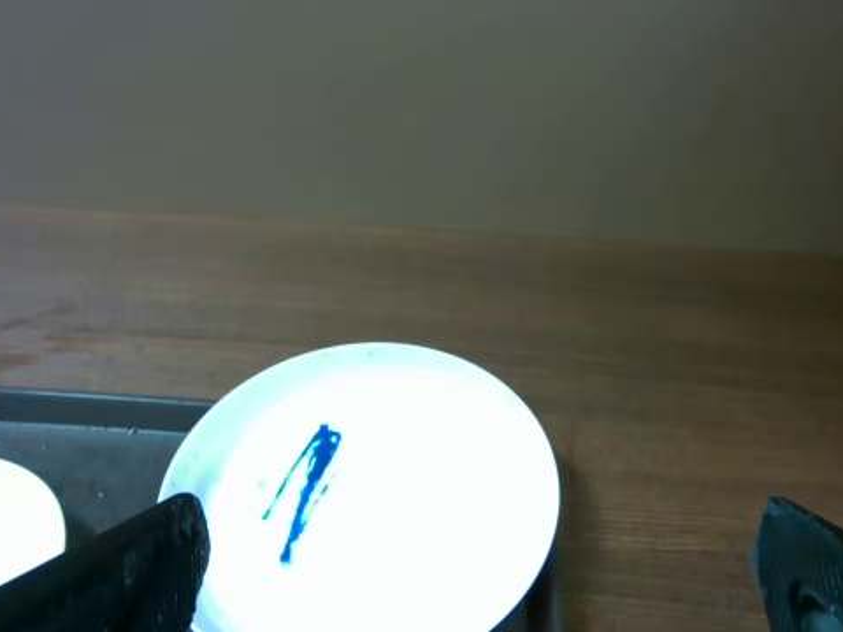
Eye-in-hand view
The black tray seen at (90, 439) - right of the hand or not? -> No.
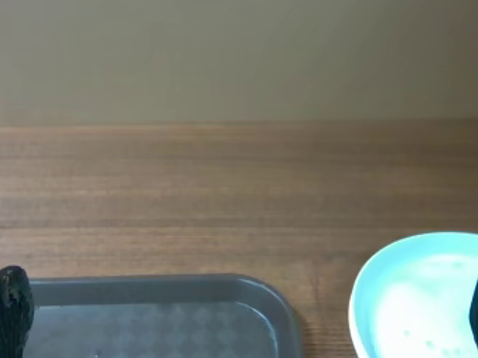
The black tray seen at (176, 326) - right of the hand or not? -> No.
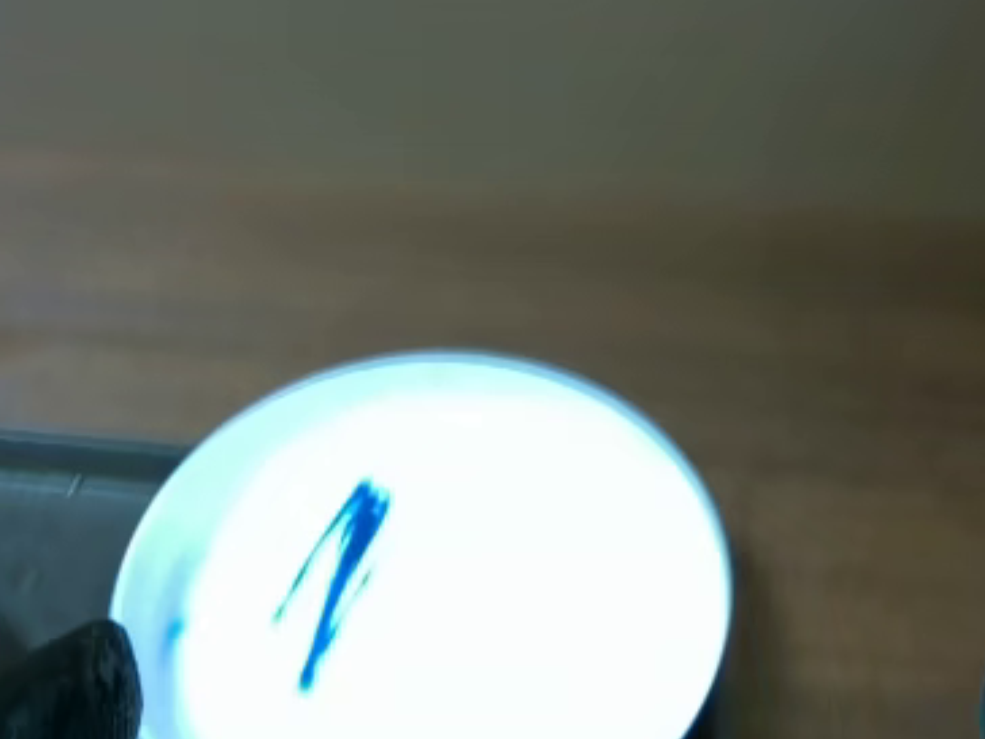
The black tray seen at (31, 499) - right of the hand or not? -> No.
